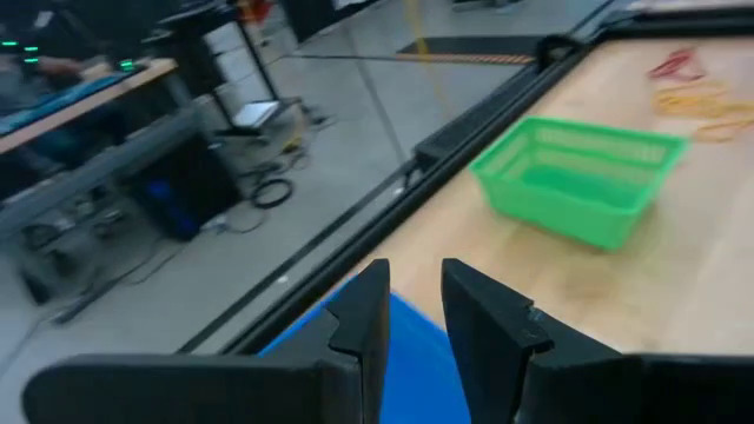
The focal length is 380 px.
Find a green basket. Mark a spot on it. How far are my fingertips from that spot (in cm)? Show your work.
Where the fingertips would meet: pixel (415, 282), depth ≈ 11.0 cm
Green basket: pixel (571, 176), depth ≈ 40.2 cm
Ahead = object depth - fingertip depth = 40.2 - 11.0 = 29.2 cm
Right of the fingertips ≈ 19.2 cm
Down from the fingertips ≈ -6.1 cm
Straight-line distance = √(ahead² + right² + down²) = √(29.2² + 19.2² + (-6.1)²) = 35.5 cm
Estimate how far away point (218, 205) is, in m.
2.31
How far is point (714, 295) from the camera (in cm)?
27.0
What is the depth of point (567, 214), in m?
0.32
